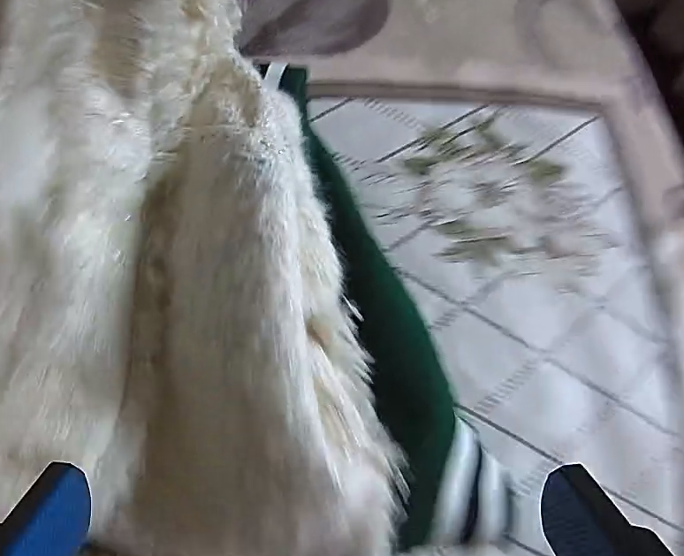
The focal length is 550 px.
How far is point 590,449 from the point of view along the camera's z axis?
38.3 centimetres

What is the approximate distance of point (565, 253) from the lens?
436mm

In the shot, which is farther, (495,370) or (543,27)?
(543,27)

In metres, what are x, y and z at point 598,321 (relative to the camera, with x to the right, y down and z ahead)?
(0.215, 0.033, 0.421)

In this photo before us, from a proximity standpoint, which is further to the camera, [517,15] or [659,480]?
[517,15]

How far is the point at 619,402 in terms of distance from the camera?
400 mm

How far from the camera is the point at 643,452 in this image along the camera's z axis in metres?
0.39

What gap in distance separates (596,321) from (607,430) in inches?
3.58

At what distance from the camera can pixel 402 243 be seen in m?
0.41

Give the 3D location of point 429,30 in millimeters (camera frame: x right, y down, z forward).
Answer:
(87, -243, 493)

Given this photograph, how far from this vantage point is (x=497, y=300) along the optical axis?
0.41 meters

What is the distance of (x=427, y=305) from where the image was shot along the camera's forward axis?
1.309ft

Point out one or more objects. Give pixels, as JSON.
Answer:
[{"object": "cream garment", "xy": [69, 258]}]

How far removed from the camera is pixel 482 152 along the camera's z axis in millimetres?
453

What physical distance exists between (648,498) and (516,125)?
0.34 m

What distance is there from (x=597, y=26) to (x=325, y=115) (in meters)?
0.39

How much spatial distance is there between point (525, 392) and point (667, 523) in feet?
0.61
